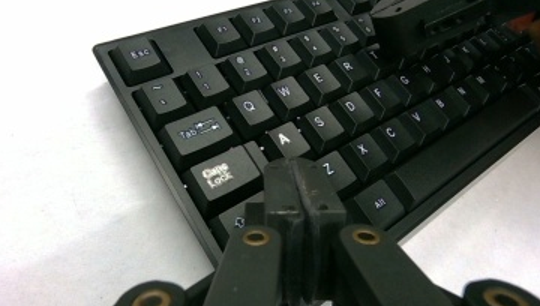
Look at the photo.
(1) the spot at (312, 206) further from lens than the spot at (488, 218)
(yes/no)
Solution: no
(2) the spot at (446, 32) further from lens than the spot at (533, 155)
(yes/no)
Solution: no
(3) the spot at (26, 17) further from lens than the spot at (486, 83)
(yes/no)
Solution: no
